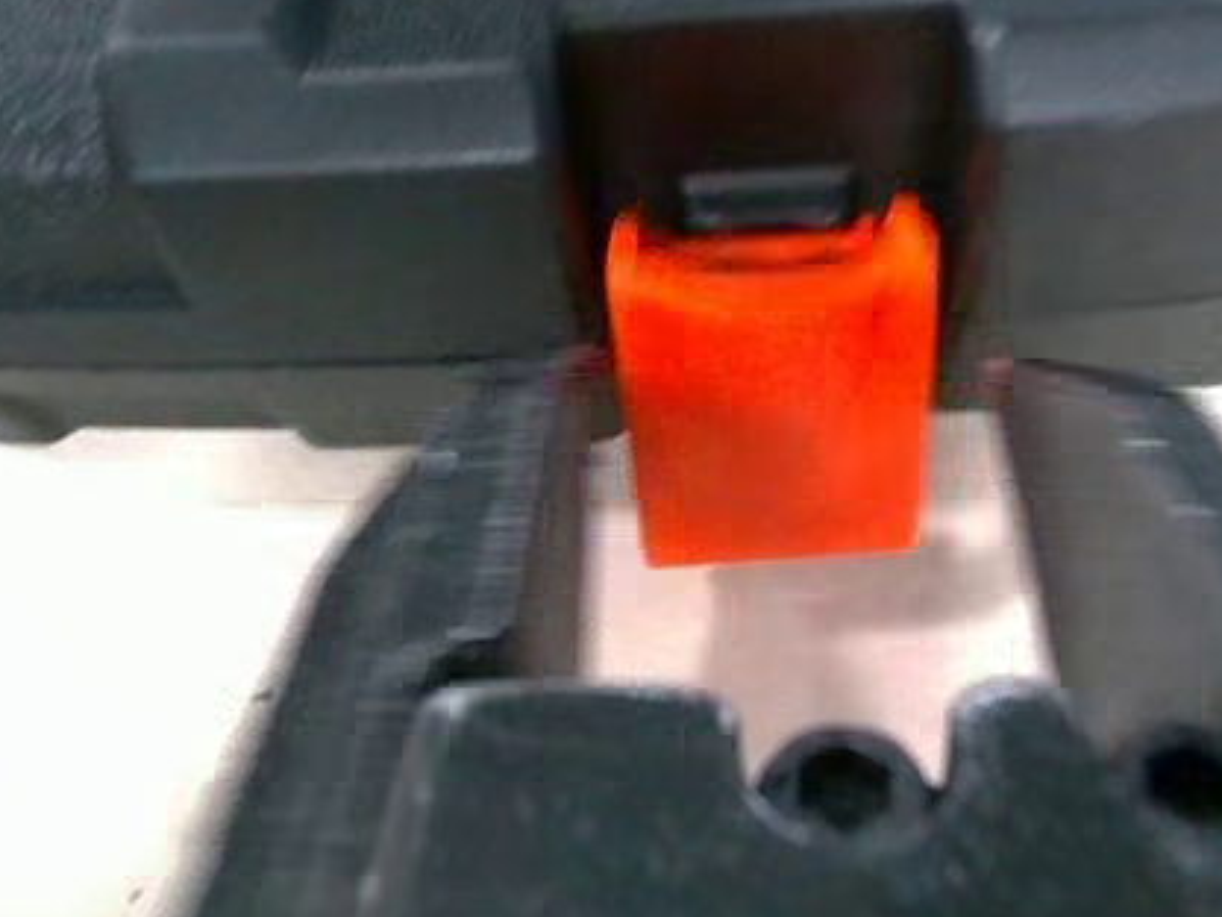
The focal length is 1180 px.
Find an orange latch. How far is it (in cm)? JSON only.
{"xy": [774, 351], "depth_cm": 10.1}
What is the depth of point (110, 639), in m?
0.131
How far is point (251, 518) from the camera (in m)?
0.138
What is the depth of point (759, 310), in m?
0.098
